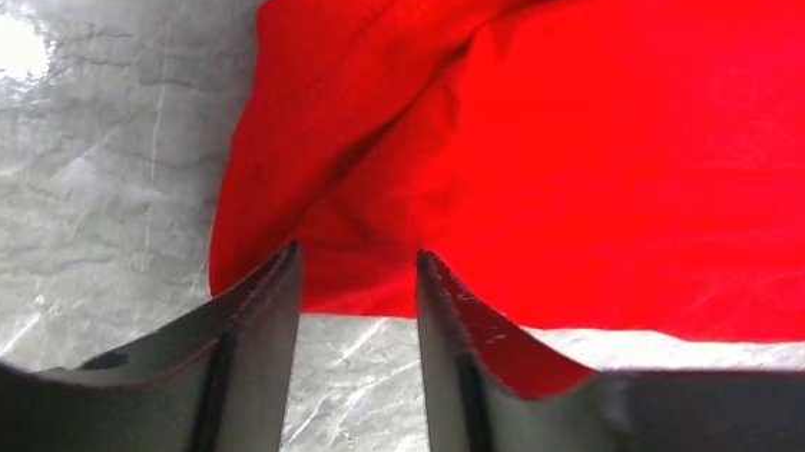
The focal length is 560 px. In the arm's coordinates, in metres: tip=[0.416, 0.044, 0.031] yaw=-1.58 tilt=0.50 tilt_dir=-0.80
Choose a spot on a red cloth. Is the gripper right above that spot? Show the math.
Red cloth: pixel (556, 70)
Spot straight below the gripper: (344, 236)
Offset right in the image ≈ 0.060 m
Offset up in the image ≈ 0.044 m
Image right, in the arm's axes = (cos(yaw), sin(yaw)) = (cos(-1.58), sin(-1.58)) = (-0.009, -1.000)
Image up, in the arm's axes = (-sin(yaw), cos(yaw)) = (1.000, -0.009)
Move = offset right × image right + offset up × image up = 0.060 × (-0.009, -1.000) + 0.044 × (1.000, -0.009) = (0.043, -0.060) m
Target = tip + move = (0.416, 0.044) + (0.043, -0.060) = (0.459, -0.016) m
Distance to move = √(0.043² + (-0.060)²) = 0.074 m
Lined up (within 0.02 m)? 0.074 ≥ 0.02, so no
